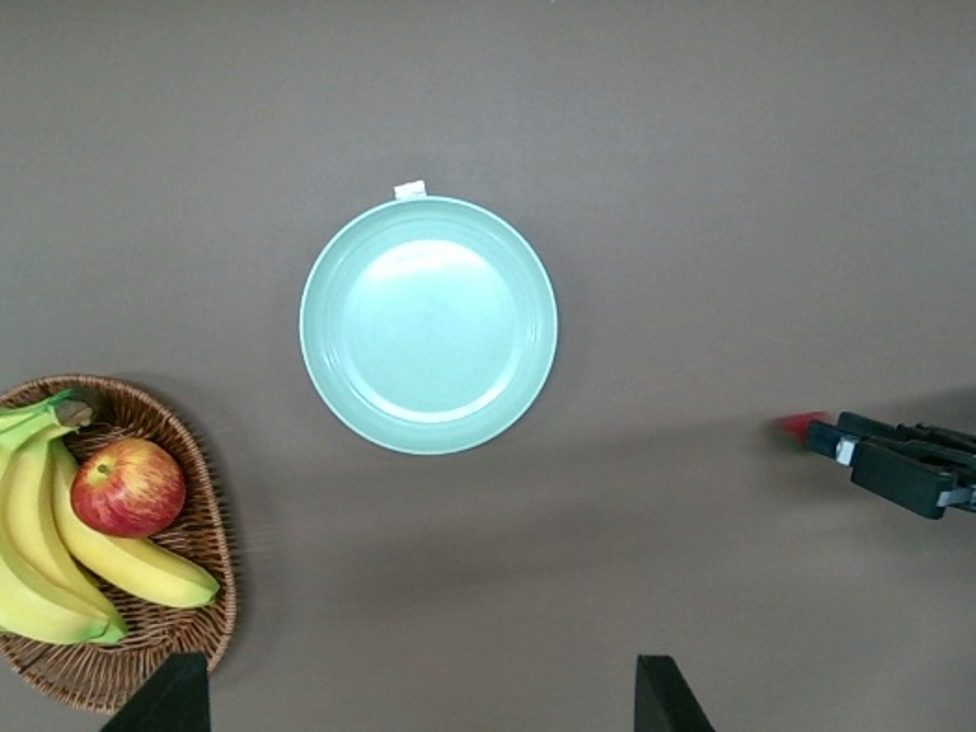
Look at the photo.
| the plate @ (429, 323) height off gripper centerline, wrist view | 85 millimeters up |
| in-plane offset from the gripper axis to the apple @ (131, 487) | 236 millimeters to the left / 34 millimeters down |
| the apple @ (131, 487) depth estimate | 522 millimeters |
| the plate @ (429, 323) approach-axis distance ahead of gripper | 414 millimeters |
